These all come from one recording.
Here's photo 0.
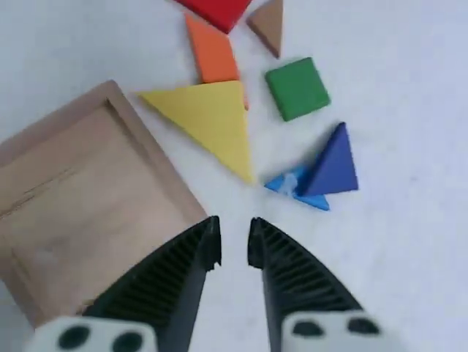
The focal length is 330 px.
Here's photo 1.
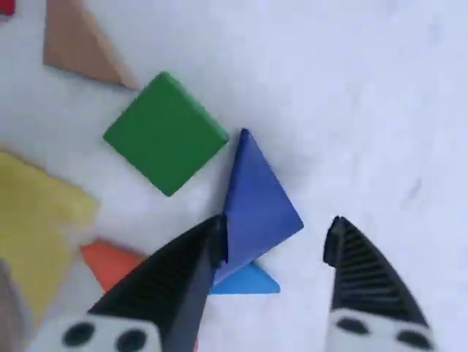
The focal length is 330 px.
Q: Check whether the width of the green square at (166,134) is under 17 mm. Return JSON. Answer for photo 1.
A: {"answer": false}
